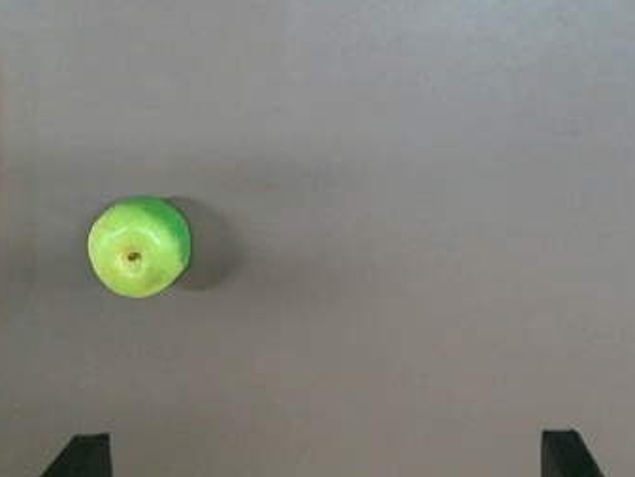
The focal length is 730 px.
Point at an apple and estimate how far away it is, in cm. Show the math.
Location: (138, 244)
Opposite edges: (104, 283), (177, 209)
Size in pixels = √((177 − 104)² + (283 − 209)²) = 104 px
Physical size ≈ 8.2 cm
Distance = focal length × physical size / size in pixels = 730 × 8.2 / 104 = 57.6 cm
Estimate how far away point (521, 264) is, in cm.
64.6
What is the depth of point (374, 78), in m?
0.621
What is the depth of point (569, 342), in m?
0.657
